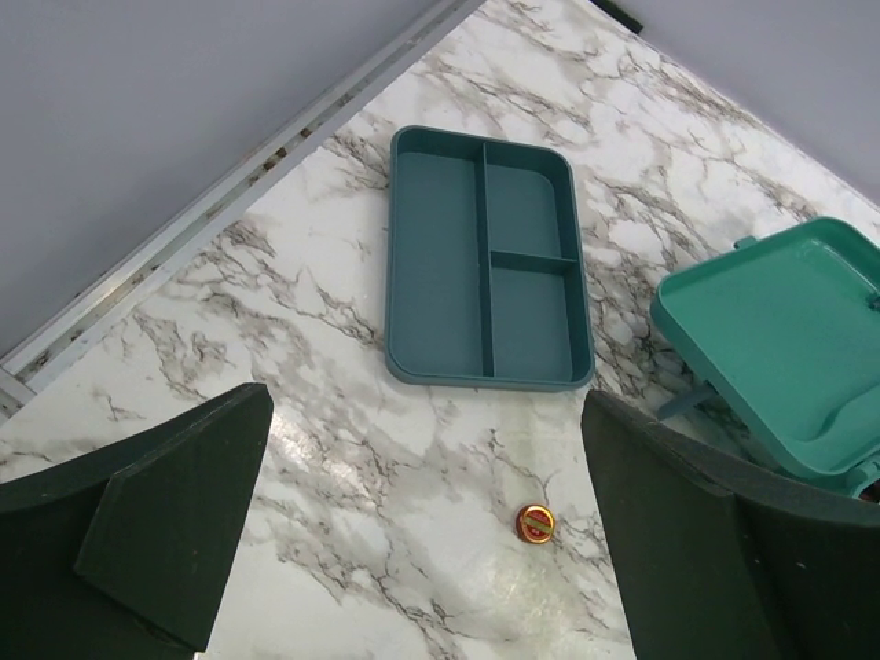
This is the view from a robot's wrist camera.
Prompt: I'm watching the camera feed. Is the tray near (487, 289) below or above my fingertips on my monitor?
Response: above

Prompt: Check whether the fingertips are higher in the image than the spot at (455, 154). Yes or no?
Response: no

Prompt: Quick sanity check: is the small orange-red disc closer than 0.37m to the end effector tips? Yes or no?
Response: yes

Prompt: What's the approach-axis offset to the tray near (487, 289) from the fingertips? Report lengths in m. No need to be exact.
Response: approximately 0.21m

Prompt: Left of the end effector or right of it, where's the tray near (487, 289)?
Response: right

